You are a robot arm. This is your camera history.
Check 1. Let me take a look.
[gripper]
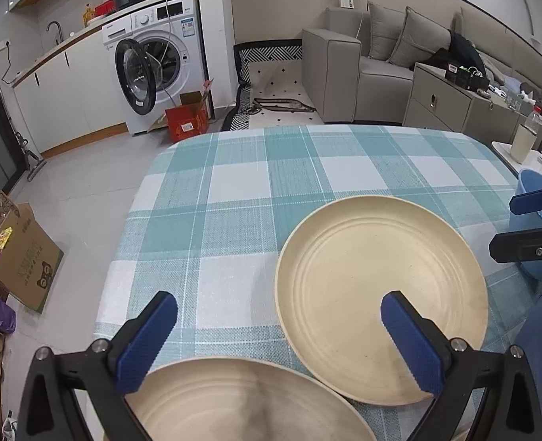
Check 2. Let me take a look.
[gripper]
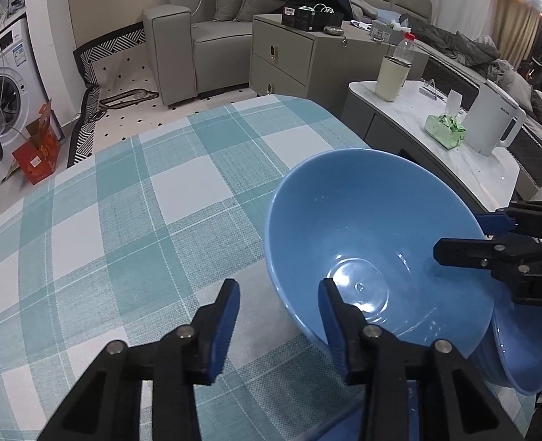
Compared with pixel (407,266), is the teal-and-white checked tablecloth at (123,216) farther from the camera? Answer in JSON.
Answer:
{"result": true}
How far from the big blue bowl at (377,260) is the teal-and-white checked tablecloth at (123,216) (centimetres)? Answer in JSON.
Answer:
{"result_cm": 25.8}
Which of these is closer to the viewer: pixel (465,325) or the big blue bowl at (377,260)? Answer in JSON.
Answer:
{"result": "pixel (465,325)"}
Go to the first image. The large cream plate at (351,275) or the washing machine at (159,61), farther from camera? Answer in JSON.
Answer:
{"result": "washing machine"}
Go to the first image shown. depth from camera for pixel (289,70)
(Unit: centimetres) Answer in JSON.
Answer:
{"result_cm": 168.7}
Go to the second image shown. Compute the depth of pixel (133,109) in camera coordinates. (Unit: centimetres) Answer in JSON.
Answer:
{"result_cm": 112.3}
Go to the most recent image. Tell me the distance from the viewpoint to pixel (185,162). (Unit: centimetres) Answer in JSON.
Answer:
{"result_cm": 27.6}
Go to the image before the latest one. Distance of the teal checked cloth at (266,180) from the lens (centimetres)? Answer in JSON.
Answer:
{"result_cm": 30.4}
